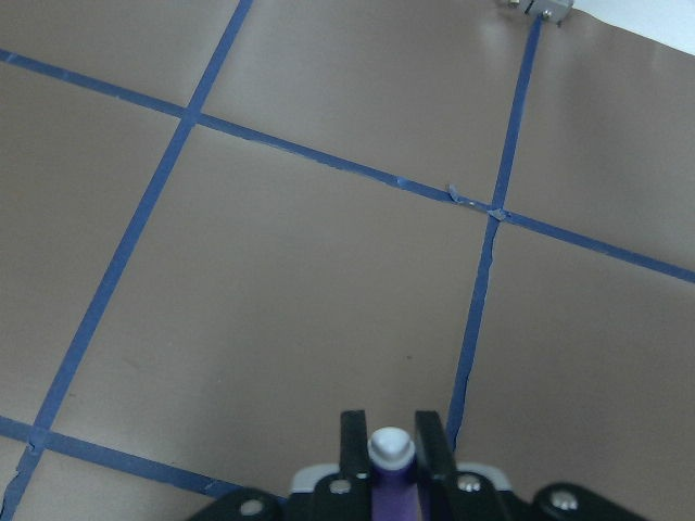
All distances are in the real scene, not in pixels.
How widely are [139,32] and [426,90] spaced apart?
0.237m

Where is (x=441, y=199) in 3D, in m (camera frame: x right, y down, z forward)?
(0.071, -0.049, 0.391)

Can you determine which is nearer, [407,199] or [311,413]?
[311,413]

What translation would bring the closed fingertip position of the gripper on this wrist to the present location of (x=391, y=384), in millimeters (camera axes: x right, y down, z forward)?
(15, 25, 177)

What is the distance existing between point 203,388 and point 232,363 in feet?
0.077

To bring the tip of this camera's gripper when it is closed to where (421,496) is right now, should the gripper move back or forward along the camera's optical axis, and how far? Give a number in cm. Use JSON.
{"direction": "back", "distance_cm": 5.1}

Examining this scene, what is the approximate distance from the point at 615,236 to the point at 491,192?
0.106 m

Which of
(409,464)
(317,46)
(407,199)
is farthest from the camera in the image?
(317,46)

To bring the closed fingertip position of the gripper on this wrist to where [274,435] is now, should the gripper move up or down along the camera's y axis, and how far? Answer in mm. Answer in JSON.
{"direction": "down", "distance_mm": 51}

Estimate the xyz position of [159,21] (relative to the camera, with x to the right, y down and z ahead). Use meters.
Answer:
(-0.156, -0.197, 0.409)

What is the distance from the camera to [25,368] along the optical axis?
1.013ft

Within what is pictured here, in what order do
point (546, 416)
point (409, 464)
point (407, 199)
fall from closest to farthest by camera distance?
point (409, 464), point (546, 416), point (407, 199)

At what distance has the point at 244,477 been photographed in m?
0.306

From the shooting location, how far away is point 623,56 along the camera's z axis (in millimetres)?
470

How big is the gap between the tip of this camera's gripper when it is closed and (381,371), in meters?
0.180

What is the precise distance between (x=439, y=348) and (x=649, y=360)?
16.1 cm

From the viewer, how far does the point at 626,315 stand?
0.380 meters

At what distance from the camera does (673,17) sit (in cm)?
46.8

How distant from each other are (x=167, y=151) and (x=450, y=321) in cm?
24.0

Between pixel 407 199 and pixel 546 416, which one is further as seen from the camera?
pixel 407 199

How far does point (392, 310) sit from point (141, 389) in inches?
6.74

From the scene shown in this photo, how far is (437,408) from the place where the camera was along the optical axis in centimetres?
33.7

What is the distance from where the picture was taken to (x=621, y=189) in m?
0.419

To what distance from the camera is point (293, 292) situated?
349 mm

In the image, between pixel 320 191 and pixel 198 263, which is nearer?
pixel 198 263

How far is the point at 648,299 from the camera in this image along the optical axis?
15.27 inches

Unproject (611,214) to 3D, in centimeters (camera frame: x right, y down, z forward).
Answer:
(21.2, -3.9, 40.9)
